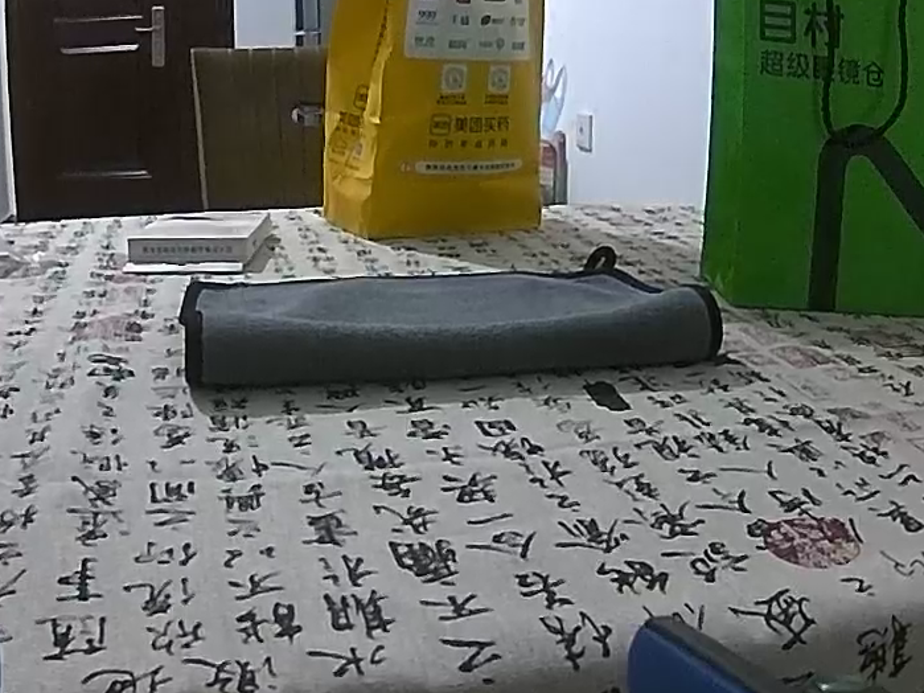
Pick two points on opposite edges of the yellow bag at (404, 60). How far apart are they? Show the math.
Actual span ≈ 19.5 cm
Opposite edges: (330, 59), (541, 63)
Span in the image = √((541 − 330)² + (63 − 59)²) = 211 px
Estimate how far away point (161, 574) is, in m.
0.328
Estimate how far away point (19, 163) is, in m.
4.931
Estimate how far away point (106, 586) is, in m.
0.320
